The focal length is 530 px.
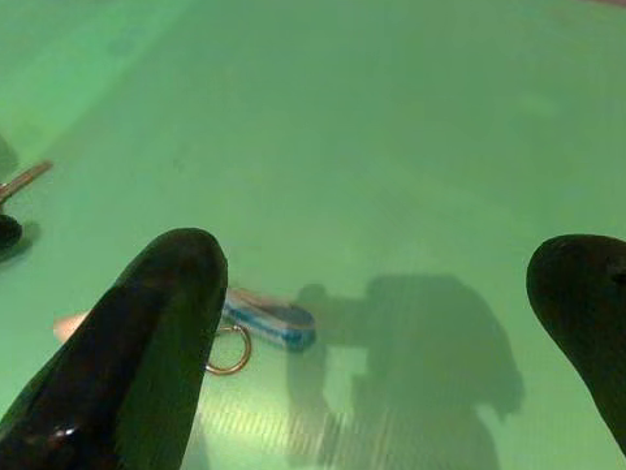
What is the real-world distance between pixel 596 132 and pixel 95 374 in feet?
1.100

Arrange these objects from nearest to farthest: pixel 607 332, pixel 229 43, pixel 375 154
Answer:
pixel 607 332 → pixel 375 154 → pixel 229 43

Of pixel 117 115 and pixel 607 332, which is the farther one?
pixel 117 115

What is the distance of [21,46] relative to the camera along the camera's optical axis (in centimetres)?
33.7

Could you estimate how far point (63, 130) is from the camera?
0.977 feet

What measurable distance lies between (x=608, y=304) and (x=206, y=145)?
252 millimetres

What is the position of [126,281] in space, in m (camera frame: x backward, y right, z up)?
(-0.080, -0.028, -0.007)

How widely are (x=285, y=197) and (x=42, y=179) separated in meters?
0.126

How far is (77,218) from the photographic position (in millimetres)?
266

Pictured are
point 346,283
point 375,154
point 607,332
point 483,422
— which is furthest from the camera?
point 375,154

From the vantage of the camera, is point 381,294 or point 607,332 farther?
point 381,294

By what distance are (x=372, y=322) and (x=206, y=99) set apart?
17.0cm

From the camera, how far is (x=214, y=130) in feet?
0.996

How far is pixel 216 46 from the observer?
34.5 centimetres

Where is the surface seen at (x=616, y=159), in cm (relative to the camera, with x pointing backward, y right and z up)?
(-30.5, 18.4, 4.6)

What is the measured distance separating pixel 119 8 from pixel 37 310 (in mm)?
227

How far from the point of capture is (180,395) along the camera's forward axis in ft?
0.259

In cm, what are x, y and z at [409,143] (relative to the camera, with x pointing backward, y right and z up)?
(-30.5, 5.7, 5.4)

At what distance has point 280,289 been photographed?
0.250m

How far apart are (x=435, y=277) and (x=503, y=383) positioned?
0.189 ft

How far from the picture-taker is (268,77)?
331mm

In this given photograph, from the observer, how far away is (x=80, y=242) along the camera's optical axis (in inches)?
10.18

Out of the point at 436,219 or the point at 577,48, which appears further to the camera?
the point at 577,48
